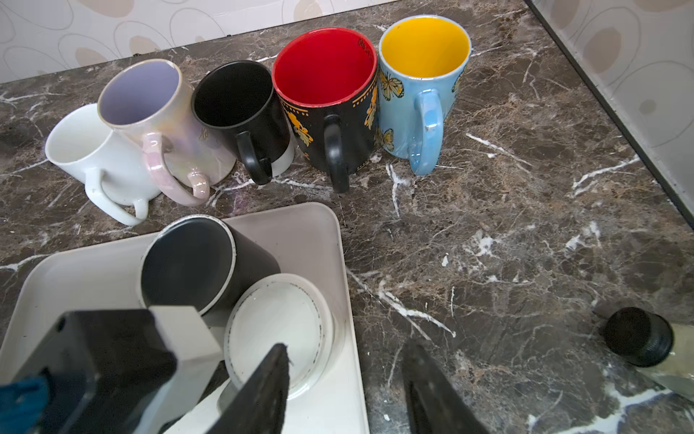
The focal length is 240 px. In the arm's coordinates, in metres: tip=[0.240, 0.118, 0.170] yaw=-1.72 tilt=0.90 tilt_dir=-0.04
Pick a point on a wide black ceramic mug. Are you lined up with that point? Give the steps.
Wide black ceramic mug: at (324, 69)
Where the gripper would land if it went straight down: (366, 340)
Error right in the picture ≈ -0.035 m
Error up in the picture ≈ 0.268 m
Picture right, in the arm's axes = (cos(yaw), sin(yaw)) = (cos(-1.72), sin(-1.72)) = (-0.149, -0.989)
Picture up, in the arm's axes = (-sin(yaw), cos(yaw)) = (0.989, -0.149)
Move = error right × picture right + error up × picture up = -0.035 × (-0.149, -0.989) + 0.268 × (0.989, -0.149) = (0.270, -0.005) m
New position = tip + move = (0.240, 0.118) + (0.270, -0.005) = (0.510, 0.113) m
Length of the move = √(0.270² + (-0.005)²) = 0.270 m
Lined up (within 0.02 m)? 0.270 ≥ 0.02, so no
